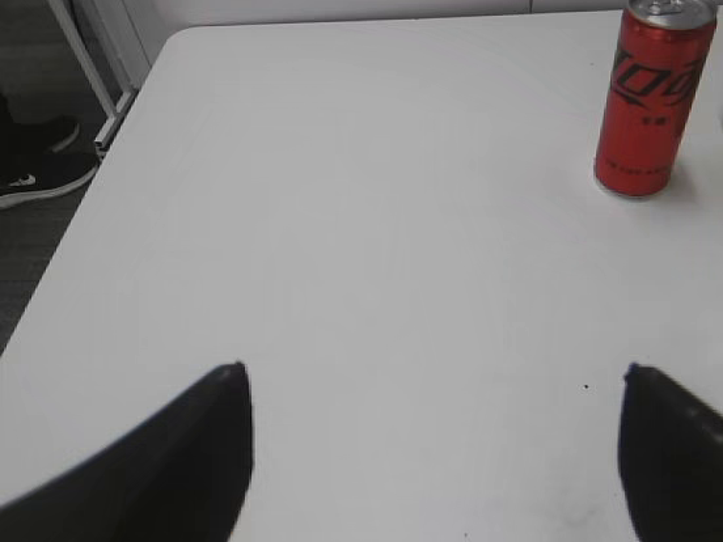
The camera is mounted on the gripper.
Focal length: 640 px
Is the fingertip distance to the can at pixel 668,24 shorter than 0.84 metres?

yes

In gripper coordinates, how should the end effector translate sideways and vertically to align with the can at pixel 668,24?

0.152 metres to the right, 0.052 metres up

